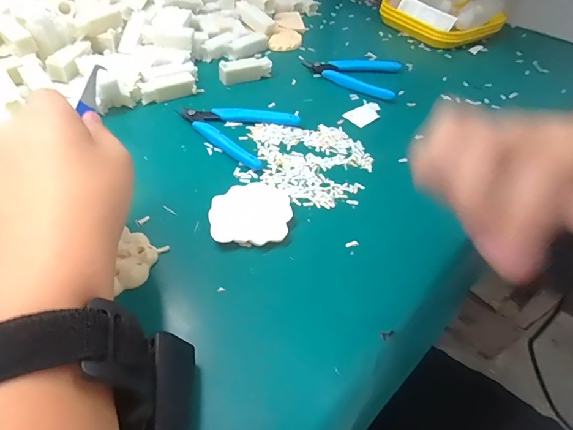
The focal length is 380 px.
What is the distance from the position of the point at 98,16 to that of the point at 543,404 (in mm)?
1266

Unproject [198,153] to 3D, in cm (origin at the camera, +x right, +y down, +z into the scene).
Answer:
(-8.5, -5.9, 35.3)

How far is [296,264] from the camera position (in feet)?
0.919

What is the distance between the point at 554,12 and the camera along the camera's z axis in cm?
101.0

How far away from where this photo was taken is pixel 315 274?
0.280m

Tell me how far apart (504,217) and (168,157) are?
0.274 metres

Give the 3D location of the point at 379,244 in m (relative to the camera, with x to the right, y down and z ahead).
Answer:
(0.071, 0.022, 0.297)

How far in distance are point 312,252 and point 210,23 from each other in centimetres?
38.7

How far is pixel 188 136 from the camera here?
1.204 feet

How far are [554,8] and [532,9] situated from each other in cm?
4.5

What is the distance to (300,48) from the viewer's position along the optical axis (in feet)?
1.725

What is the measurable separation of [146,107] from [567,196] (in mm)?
367

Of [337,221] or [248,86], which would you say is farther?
[248,86]

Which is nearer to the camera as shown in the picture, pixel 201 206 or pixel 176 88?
pixel 201 206

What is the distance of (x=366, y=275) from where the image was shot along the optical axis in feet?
0.927

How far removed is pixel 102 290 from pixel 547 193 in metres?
0.187

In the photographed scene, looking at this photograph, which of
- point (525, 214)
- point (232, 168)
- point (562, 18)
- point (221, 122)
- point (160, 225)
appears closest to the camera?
point (525, 214)

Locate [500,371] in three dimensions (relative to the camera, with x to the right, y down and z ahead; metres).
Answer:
(0.564, 0.415, 1.059)

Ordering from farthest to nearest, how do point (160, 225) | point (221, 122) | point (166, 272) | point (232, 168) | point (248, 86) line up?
1. point (248, 86)
2. point (221, 122)
3. point (232, 168)
4. point (160, 225)
5. point (166, 272)

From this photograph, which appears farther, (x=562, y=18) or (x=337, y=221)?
(x=562, y=18)

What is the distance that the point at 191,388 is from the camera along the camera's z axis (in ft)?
0.659

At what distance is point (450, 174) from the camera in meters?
0.187

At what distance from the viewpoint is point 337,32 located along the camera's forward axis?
1.901 feet
